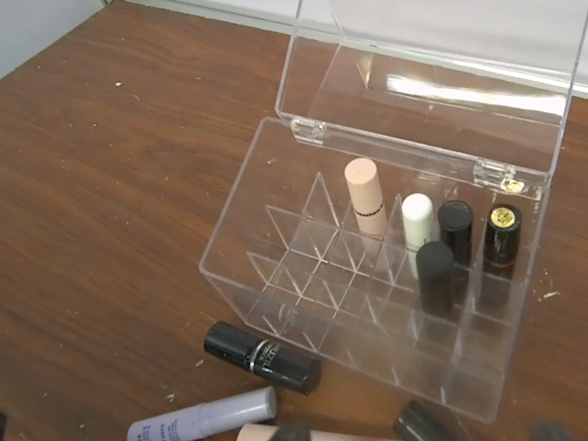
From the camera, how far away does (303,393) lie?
0.953ft

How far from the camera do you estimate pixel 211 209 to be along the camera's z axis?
420 mm

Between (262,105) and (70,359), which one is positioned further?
(262,105)

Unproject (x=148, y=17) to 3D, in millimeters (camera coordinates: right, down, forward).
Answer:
(-196, -271, 672)

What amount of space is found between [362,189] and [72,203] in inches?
12.63

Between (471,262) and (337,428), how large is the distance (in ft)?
0.41

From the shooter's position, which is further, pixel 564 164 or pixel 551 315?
pixel 564 164

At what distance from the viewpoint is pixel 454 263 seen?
0.24 metres

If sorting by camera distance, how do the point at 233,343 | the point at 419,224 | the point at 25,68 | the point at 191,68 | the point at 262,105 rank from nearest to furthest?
the point at 419,224 → the point at 233,343 → the point at 262,105 → the point at 191,68 → the point at 25,68

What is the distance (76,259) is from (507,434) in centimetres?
36.4

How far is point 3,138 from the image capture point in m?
0.56

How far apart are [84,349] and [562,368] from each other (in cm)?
33.4

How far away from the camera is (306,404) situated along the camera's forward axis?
0.949ft

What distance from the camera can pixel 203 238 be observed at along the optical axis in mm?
402

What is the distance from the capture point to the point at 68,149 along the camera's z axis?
0.53m

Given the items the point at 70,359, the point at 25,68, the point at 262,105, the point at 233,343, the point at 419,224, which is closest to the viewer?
the point at 419,224

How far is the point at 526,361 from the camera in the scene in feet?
0.84

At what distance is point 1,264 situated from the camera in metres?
0.45

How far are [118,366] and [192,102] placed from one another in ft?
0.92

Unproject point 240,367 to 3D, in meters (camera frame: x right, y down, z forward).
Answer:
(-0.031, 0.090, 0.312)

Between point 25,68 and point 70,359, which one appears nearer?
point 70,359

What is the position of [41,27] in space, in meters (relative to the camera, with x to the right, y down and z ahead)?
(-0.326, -0.244, 0.670)

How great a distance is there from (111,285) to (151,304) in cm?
4.5
